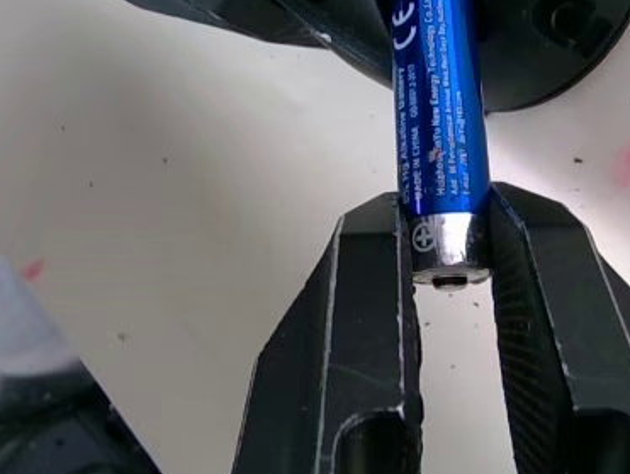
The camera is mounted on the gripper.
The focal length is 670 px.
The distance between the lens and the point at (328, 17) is 11.4 cm.
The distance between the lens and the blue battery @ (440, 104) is 9.8 cm.
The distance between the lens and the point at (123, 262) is 17.5 cm.
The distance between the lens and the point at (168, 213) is 16.7 cm.
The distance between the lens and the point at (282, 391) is 6.4 cm.
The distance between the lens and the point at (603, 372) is 6.1 cm.
